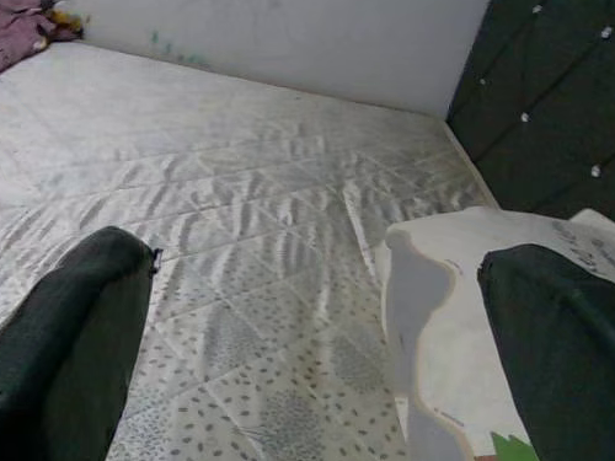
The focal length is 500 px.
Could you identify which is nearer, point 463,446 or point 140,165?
point 463,446

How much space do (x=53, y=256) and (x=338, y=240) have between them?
0.42 meters

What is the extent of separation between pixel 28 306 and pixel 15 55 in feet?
4.42

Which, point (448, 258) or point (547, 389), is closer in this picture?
point (547, 389)

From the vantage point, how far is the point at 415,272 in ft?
2.01

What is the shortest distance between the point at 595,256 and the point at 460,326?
219 mm

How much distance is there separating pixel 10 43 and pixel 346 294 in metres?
1.07

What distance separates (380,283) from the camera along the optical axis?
752 millimetres

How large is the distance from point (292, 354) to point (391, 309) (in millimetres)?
133

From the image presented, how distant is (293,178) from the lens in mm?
967

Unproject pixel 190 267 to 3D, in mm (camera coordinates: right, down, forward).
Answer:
(-159, 51, 674)

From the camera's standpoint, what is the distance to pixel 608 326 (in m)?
0.07

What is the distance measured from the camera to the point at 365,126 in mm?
1291

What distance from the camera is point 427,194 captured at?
1.04 metres

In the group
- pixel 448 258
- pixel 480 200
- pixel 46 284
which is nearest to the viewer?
pixel 46 284

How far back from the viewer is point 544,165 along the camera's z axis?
93.0cm

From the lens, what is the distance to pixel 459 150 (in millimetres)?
1278

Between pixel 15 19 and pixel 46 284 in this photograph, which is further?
pixel 15 19

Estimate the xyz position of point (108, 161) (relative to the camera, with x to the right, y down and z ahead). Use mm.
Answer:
(-347, -120, 861)

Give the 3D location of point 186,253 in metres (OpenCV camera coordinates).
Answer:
(-0.170, 0.033, 0.699)

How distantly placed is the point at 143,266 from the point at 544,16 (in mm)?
1146

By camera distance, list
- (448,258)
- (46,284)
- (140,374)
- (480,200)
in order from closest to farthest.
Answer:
(46,284)
(140,374)
(448,258)
(480,200)

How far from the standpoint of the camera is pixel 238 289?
0.66 meters
